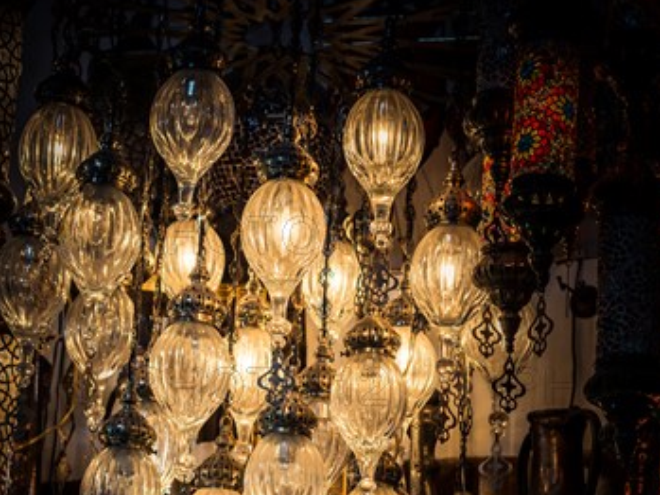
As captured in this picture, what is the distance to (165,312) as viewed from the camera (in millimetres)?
5580

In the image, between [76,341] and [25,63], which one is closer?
[76,341]

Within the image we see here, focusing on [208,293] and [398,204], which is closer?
[208,293]

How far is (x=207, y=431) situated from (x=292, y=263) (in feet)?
5.91

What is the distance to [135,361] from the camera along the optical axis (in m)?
4.66

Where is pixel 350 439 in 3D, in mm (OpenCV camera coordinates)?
(48, 439, 4403)

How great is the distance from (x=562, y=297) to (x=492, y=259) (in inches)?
56.0

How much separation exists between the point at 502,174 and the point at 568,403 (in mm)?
1494

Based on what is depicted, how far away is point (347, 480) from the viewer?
5.43 m

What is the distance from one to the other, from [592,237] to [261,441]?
178cm

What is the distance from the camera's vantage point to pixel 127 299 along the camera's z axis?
15.5ft

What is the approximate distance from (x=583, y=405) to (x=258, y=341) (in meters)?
1.14

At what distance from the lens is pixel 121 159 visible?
4529 millimetres

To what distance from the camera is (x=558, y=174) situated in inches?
152

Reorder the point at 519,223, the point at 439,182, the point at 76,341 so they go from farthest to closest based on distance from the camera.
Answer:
the point at 439,182 > the point at 76,341 > the point at 519,223

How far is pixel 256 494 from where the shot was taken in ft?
14.2

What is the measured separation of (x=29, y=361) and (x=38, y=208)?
379mm

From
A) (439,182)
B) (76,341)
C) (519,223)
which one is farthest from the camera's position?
(439,182)

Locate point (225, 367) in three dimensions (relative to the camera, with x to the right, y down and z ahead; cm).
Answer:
(-24, 28, 447)

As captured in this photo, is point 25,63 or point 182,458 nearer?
point 182,458

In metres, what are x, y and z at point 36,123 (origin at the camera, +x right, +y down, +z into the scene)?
(-0.72, -0.30, 4.71)

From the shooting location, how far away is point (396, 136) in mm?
4515

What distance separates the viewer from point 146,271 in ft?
16.9
